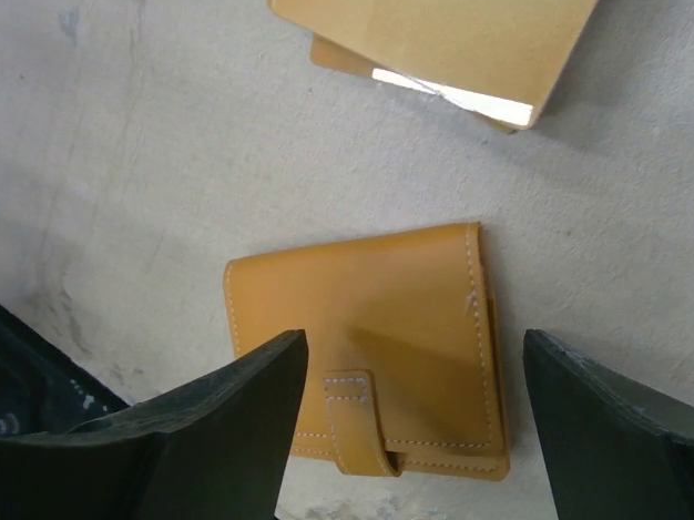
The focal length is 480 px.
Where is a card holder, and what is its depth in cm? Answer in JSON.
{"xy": [368, 343], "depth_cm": 16.0}
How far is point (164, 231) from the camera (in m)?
0.222
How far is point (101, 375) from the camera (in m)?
0.264
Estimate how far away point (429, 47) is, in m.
0.121
